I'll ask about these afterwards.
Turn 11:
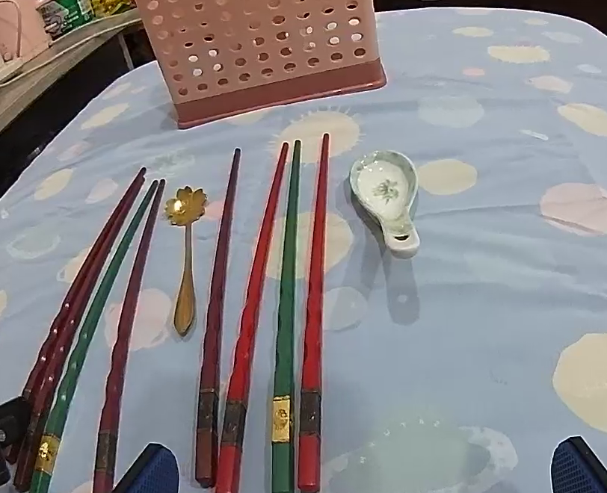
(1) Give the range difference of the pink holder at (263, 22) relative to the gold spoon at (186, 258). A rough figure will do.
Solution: 0.08 m
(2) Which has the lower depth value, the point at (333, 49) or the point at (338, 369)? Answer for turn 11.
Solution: the point at (338, 369)
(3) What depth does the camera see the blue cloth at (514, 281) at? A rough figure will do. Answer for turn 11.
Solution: 0.19 m
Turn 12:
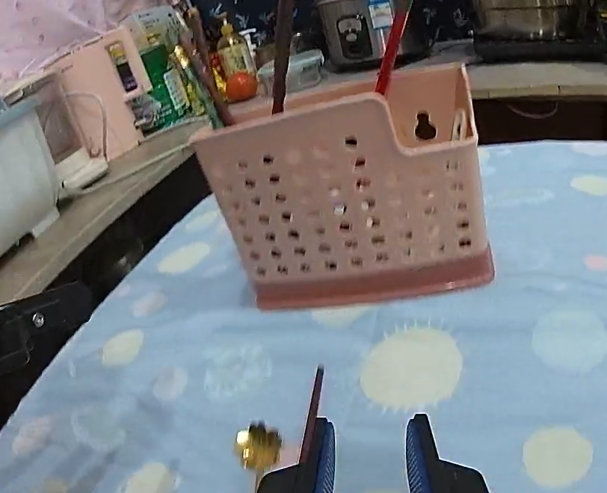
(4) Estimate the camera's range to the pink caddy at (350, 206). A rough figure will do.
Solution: 0.30 m
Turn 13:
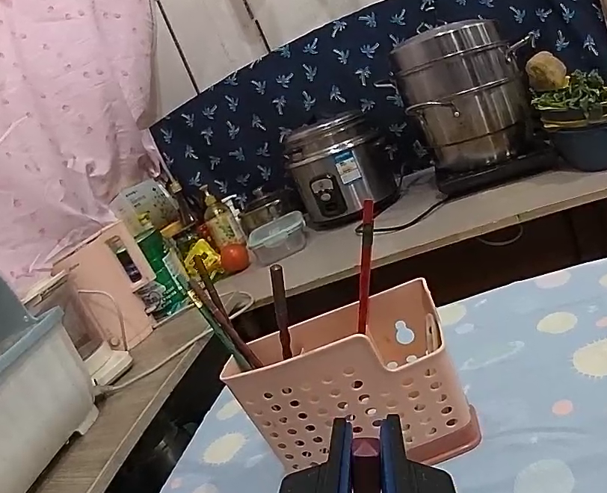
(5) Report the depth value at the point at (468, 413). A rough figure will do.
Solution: 0.36 m
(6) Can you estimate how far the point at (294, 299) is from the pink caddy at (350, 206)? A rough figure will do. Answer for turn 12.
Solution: 0.09 m
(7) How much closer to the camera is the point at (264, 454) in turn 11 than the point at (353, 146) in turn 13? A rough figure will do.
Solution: 0.94 m
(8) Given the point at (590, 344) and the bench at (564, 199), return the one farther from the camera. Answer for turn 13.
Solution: the bench at (564, 199)
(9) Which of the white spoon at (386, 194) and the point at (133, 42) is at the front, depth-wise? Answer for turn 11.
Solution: the white spoon at (386, 194)
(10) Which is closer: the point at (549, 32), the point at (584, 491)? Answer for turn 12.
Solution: the point at (584, 491)
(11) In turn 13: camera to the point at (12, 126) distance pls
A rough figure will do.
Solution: 0.96 m
